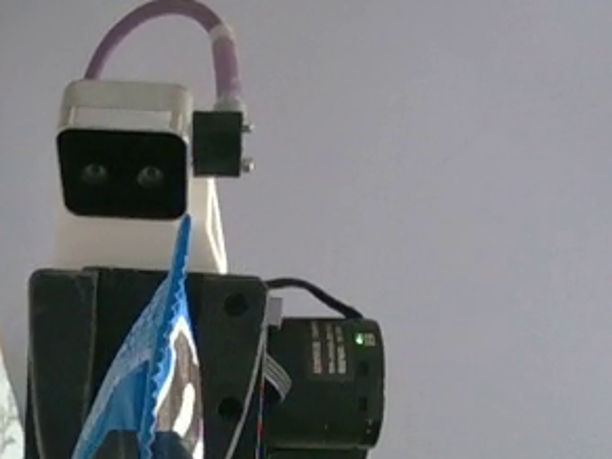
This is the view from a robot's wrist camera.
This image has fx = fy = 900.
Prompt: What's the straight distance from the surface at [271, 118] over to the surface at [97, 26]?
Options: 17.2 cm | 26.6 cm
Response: 17.2 cm

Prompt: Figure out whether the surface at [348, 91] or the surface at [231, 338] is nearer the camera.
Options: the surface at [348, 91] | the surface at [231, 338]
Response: the surface at [231, 338]

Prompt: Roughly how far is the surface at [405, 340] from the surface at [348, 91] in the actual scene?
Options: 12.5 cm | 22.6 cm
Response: 22.6 cm

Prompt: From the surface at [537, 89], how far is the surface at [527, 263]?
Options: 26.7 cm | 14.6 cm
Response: 14.6 cm

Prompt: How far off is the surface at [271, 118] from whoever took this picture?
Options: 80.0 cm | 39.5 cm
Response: 80.0 cm

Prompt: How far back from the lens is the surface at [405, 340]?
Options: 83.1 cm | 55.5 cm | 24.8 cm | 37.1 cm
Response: 83.1 cm

